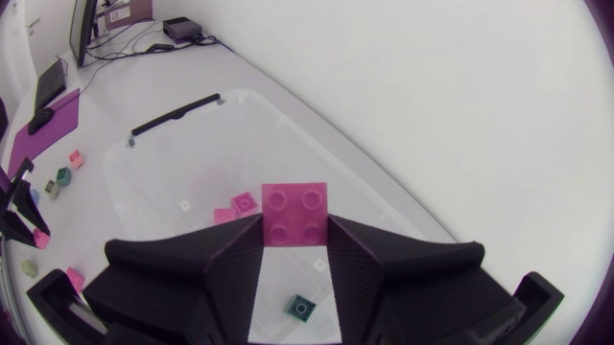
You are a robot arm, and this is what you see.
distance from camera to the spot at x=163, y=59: 0.582 m
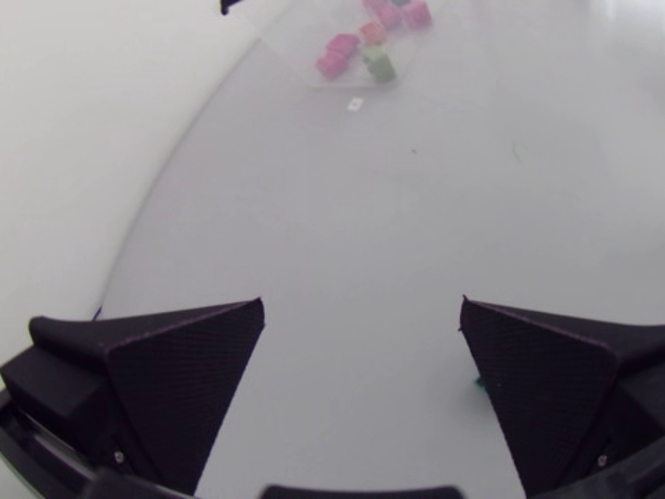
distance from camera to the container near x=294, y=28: 0.268 m
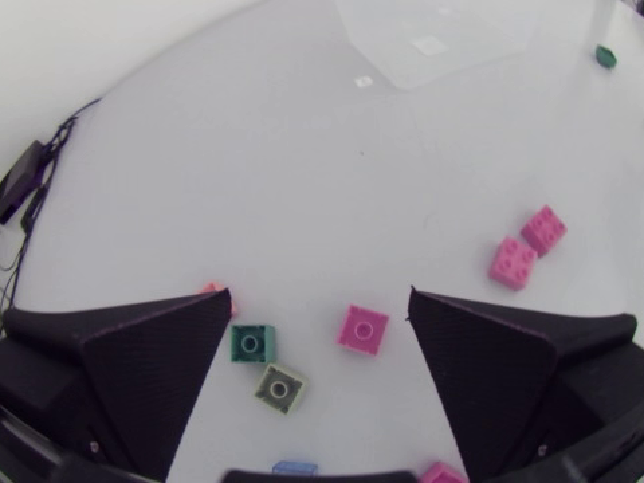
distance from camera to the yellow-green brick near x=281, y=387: 0.210 m
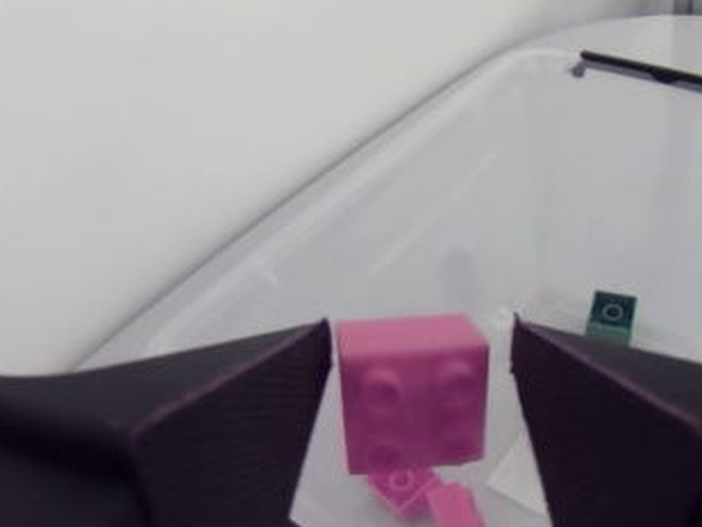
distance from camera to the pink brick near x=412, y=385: 0.101 m
